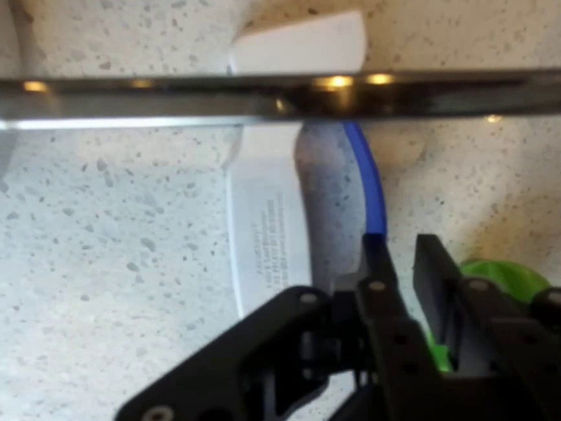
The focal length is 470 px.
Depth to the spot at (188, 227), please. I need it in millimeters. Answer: 188 millimeters or so.
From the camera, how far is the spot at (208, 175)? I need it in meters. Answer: 0.182 meters from the camera.
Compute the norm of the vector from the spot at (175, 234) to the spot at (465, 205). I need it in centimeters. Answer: About 12.5 centimeters apart.
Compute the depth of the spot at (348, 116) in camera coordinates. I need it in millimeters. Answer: That's 83 millimeters.
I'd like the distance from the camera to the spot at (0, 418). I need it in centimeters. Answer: I'd estimate 20.0 centimeters.
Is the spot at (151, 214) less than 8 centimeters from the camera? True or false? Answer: false
